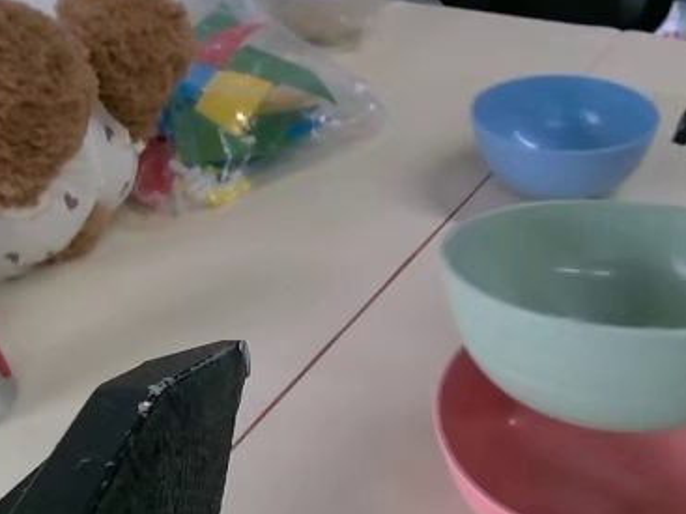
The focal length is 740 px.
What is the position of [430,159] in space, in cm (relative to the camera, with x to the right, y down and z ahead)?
(6.4, -7.0, 53.6)

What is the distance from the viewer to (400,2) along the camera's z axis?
0.825 metres

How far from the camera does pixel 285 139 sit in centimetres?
52.8

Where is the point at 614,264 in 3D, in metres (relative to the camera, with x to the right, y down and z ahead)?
(0.117, 0.003, 0.310)

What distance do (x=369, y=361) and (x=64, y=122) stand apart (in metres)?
0.180

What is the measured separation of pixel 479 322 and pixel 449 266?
0.093 feet

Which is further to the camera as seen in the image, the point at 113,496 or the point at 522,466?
the point at 522,466

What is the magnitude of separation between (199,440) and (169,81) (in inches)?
15.00

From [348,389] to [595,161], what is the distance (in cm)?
20.6

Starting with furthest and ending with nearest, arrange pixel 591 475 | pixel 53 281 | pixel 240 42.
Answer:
1. pixel 240 42
2. pixel 53 281
3. pixel 591 475

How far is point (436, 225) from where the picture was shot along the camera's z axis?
0.463 meters

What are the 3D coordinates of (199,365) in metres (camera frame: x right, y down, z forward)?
(-0.017, 0.013, 0.087)

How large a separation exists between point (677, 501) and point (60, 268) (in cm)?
36.1

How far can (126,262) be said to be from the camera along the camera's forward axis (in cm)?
45.6

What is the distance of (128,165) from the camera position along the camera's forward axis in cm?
45.5

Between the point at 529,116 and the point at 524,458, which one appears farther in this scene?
the point at 529,116

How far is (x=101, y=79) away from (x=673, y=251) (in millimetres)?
309

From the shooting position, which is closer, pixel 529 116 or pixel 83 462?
pixel 83 462

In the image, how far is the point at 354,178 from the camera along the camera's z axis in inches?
20.47

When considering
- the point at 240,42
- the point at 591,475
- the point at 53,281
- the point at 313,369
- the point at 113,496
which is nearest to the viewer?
the point at 113,496

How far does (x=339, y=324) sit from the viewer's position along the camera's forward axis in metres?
0.393

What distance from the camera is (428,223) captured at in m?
0.466

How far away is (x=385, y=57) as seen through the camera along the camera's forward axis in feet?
2.356
